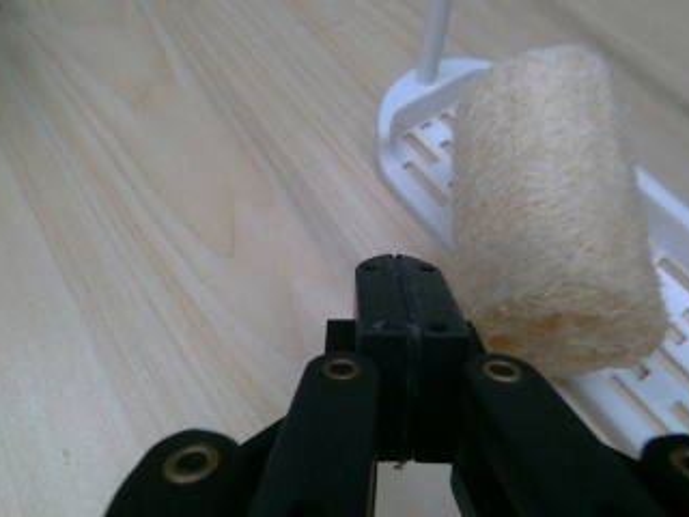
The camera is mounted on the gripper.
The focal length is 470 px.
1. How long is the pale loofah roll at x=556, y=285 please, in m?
0.087 meters
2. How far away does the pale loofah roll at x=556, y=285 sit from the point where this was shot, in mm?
103 millimeters
